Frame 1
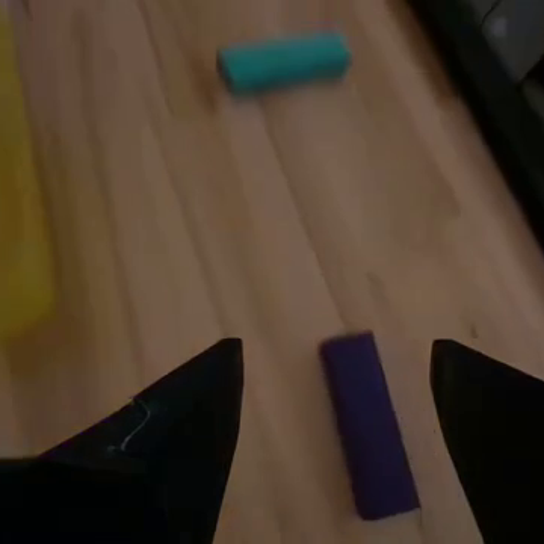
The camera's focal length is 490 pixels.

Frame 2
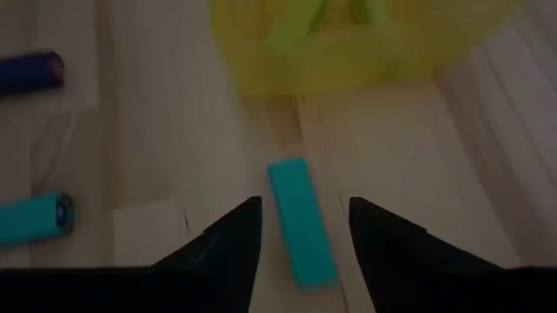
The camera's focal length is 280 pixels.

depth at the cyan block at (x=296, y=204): 17.3 centimeters.
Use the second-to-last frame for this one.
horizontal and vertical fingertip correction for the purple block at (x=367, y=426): 2.1 centimeters right, 7.8 centimeters down.
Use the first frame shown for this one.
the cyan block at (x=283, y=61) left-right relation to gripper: Left.
